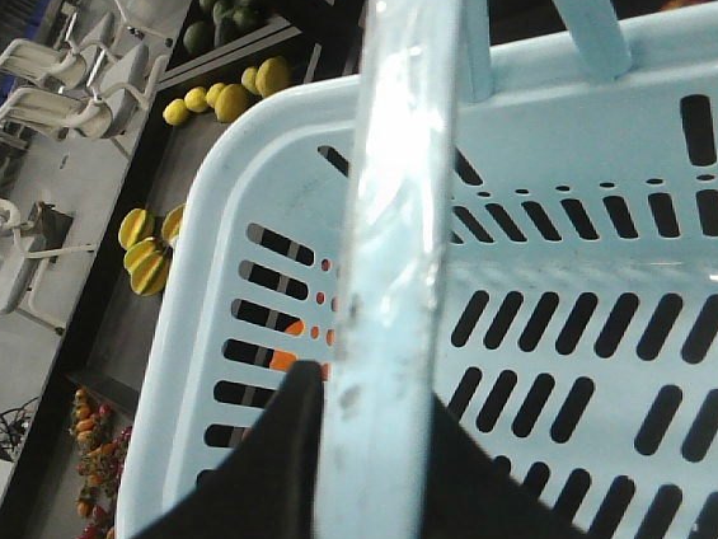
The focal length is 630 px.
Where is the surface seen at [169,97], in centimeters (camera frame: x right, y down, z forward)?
(-47.3, -43.1, 155.5)

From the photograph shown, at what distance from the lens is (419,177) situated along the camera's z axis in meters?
0.086

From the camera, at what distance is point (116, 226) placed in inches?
58.80

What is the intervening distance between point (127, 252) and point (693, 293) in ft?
4.180

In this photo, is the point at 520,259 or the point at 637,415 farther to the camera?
the point at 520,259

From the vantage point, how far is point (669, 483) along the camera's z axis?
10.64 inches

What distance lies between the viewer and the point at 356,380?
0.266 feet

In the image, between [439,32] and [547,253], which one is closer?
[439,32]

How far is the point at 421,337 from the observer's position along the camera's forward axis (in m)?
0.082

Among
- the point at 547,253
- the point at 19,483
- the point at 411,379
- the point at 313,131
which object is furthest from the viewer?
the point at 19,483

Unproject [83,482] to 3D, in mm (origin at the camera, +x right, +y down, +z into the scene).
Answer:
(-557, 429, 1293)

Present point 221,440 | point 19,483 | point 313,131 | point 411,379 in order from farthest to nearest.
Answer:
point 19,483
point 221,440
point 313,131
point 411,379

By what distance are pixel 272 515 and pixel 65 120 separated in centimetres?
308.6

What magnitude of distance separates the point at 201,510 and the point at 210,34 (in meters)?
1.625

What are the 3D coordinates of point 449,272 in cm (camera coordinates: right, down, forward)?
(5.0, 0.2, 34.8)

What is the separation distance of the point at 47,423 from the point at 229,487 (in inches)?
61.51

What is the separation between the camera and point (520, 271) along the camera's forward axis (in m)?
0.328

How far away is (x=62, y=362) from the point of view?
1440 millimetres

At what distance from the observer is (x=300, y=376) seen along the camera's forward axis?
10.6 centimetres

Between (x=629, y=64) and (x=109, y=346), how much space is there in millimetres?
1426

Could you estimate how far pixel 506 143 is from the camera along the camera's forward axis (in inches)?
8.80

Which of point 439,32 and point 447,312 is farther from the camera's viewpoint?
point 447,312

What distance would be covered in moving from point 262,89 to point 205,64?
0.904 ft
